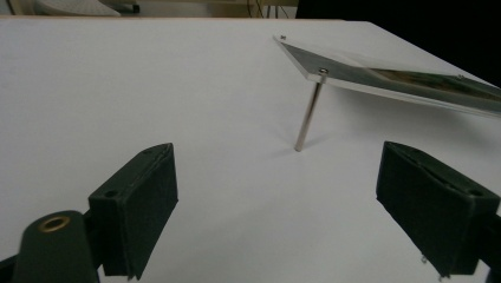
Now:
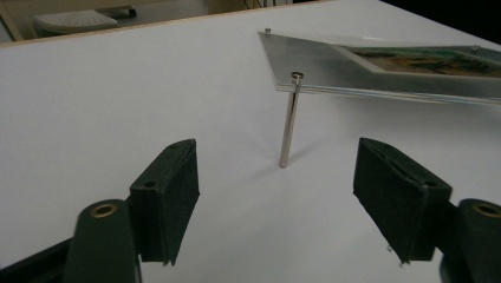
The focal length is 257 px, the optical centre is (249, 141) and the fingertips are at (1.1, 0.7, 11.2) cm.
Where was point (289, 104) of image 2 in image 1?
[312, 93]
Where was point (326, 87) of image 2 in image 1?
[347, 82]
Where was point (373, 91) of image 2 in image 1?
[385, 90]
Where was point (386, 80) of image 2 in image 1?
[393, 86]
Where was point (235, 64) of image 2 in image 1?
[252, 62]
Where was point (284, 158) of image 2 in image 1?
[300, 142]
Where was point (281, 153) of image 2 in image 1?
[298, 138]
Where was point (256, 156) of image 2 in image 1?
[274, 139]
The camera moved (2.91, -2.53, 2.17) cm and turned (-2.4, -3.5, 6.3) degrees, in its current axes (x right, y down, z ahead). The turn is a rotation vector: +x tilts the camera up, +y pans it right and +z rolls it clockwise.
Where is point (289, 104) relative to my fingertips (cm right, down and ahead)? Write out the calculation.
Match in image 1: (312, 93)
Lens distortion: small
Without the rotation = (312, 93) rotated by (2.4, 3.5, -6.3) degrees = (323, 73)
Disparity in x = 323 - 289 = 34 px
Pixels from centre = 323 - 249 = 74 px
Depth = (focal length × move right - pixels from centre × move ahead) / disparity = (257 × 2.91 - 74 × 2.17) / 34 = (747.87 - 160.58) / 34 = 587.29 / 34 = 17.3 cm
Right of the camera = (x - centre x) × depth / focal length = (289 - 249) × 17.3 / 257 = 2.7 cm
Down from the camera = (y - centre y) × depth / focal length = (104 - 141) × 17.3 / 257 = -2.5 cm
Offset = (right, down, depth) - fingertips = (2.7, -2.5, 17.3) - (1.1, 0.7, 11.2) = (1.6, -3.2, 6.1) cm
Between the fingers? no
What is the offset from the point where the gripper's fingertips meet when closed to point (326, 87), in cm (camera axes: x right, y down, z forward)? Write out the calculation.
Match in image 1: (347, 82)
Lens distortion: small
Without the rotation = (347, 82) rotated by (2.4, 3.5, -6.3) degrees = (359, 57)
Disparity in x = 359 - 326 = 33 px
Pixels from centre = 359 - 249 = 110 px
Depth = (focal length × move right - pixels from centre × move ahead) / disparity = (257 × 2.91 - 110 × 2.17) / 33 = (747.87 - 238.7) / 33 = 509.17 / 33 = 15.4 cm
Right of the camera = (x - centre x) × depth / focal length = (326 - 249) × 15.4 / 257 = 4.6 cm
Down from the camera = (y - centre y) × depth / focal length = (87 - 141) × 15.4 / 257 = -3.2 cm
Offset = (right, down, depth) - fingertips = (4.6, -3.2, 15.4) - (1.1, 0.7, 11.2) = (3.5, -3.9, 4.2) cm
Between the fingers? no
